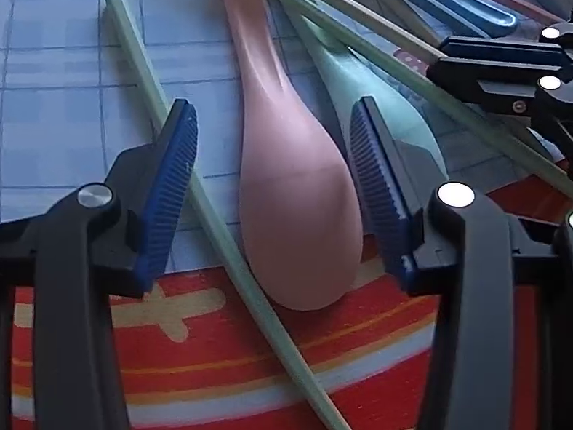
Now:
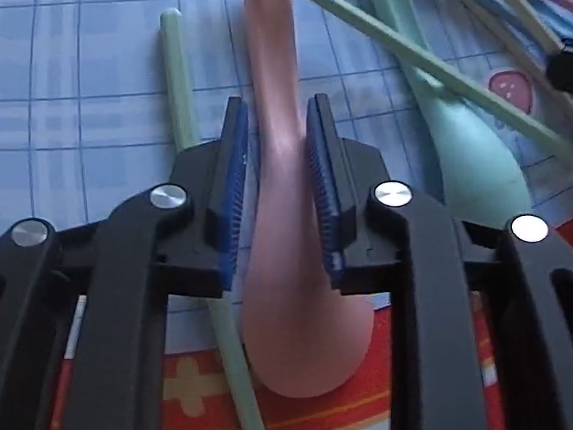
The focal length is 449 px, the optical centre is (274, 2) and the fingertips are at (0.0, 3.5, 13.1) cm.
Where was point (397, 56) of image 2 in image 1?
[295, 27]
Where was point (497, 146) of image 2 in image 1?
[410, 113]
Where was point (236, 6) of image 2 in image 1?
out of view
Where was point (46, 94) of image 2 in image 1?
out of view
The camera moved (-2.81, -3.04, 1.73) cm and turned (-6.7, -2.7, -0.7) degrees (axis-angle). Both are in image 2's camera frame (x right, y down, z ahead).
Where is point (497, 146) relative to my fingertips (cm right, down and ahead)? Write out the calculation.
Same point in image 1: (410, 113)
Lens distortion: too large to triangulate
Depth by eye ~ 13.2 cm
Right of the camera ~ 7.5 cm
Down from the camera ~ 4.8 cm
From the fingertips = (right, down, depth) - fingertips = (7.5, 4.8, 13.2) - (0.0, 3.5, 13.1) = (7.5, 1.3, 0.1) cm
Between the fingers? no
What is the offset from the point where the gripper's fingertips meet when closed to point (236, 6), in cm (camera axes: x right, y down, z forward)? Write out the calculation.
Same point in image 1: out of view, so can't triangulate
Depth by eye ~ 15.8 cm
Right of the camera = (x - centre x) * depth / focal length = (236 - 274) * 15.8 / 449 = -1.3 cm
Down from the camera = (y - centre y) * depth / focal length = (6 - 2) * 15.8 / 449 = 0.1 cm
From the fingertips = (right, down, depth) - fingertips = (-1.3, 0.1, 15.8) - (0.0, 3.5, 13.1) = (-1.3, -3.4, 2.7) cm
Between the fingers? no
